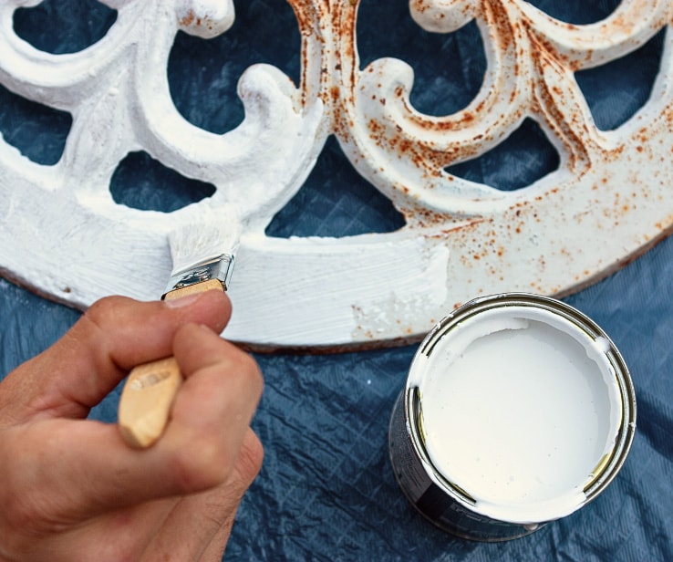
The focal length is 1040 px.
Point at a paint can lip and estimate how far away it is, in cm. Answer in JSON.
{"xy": [621, 391], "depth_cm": 45.6}
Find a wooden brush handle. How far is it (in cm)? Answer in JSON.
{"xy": [152, 389], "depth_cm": 36.3}
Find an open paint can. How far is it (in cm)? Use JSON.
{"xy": [511, 417], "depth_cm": 46.9}
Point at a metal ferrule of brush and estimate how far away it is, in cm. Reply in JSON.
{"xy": [203, 273], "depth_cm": 49.3}
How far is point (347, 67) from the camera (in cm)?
51.7
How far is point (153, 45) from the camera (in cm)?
52.1
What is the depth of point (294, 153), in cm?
52.1
